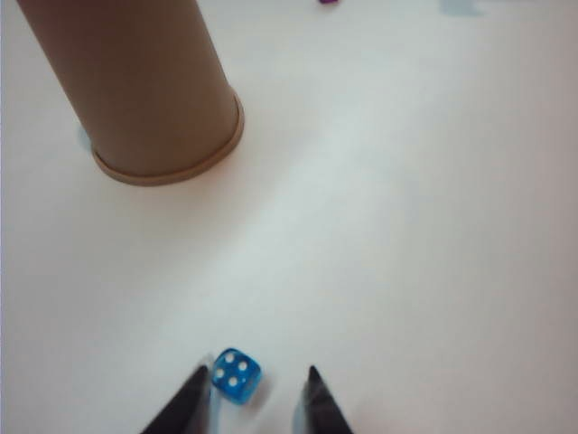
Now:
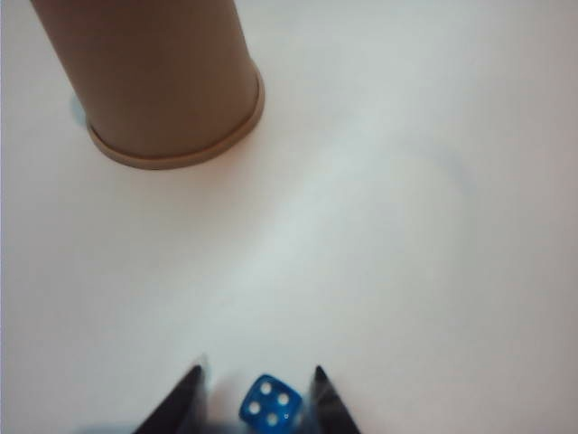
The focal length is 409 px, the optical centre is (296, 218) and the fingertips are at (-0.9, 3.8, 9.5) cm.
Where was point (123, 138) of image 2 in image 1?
[121, 160]
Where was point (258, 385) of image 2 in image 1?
[224, 356]
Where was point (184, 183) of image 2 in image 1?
[173, 198]
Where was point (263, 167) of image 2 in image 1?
[241, 182]
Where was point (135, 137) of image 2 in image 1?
[131, 159]
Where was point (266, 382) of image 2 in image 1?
[231, 354]
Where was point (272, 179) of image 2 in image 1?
[248, 192]
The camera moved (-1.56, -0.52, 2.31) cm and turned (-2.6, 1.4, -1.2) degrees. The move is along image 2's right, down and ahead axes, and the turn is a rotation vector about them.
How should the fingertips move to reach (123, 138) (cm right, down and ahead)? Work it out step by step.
Same point in image 1: (121, 160)
Lens distortion: small
Without the rotation = (121, 160) rotated by (2.6, -1.4, 1.2) degrees = (109, 136)
Parallax in x = 109 − 123 = -14 px
Pixels from centre = 109 − 296 = -187 px
Depth = (focal length × move right − pixels from centre × move ahead) ÷ parallax = (409 × (-1.56) − (-187) × 2.31) ÷ (-14) = (-638.04 − (-431.97)) ÷ (-14) = -206.07 ÷ (-14) = 14.7 cm
Right of the camera = (x − centre x) × depth ÷ focal length = (123 − 296) × 14.7 ÷ 409 = -6.2 cm
Down from the camera = (y − centre y) × depth ÷ focal length = (138 − 218) × 14.7 ÷ 409 = -2.9 cm
Offset = (right, down, depth) − fingertips = (-6.2, -2.9, 14.7) − (-0.9, 3.8, 9.5) = (-5.3, -6.7, 5.2) cm
Is that point where the fingertips would close? no
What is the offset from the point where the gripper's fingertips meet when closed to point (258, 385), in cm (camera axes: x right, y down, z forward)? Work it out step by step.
Same point in image 1: (224, 356)
Lens distortion: small
Without the rotation = (224, 356) rotated by (2.6, -1.4, 1.2) degrees = (212, 335)
Parallax in y = 335 − 385 = -50 px
Pixels from centre = 335 − 218 = 117 px
Depth = (focal length × move down − pixels from centre × move ahead) ÷ parallax = (409 × (-0.52) − 117 × 2.31) ÷ (-50) = (-212.68 − 270.27) ÷ (-50) = -482.95 ÷ (-50) = 9.7 cm
Right of the camera = (x − centre x) × depth ÷ focal length = (258 − 296) × 9.7 ÷ 409 = -0.9 cm
Down from the camera = (y − centre y) × depth ÷ focal length = (385 − 218) × 9.7 ÷ 409 = 4.0 cm
Offset = (right, down, depth) − fingertips = (-0.9, 4.0, 9.7) − (-0.9, 3.8, 9.5) = (0.0, 0.2, 0.2) cm
Is that point where the fingertips would close? yes
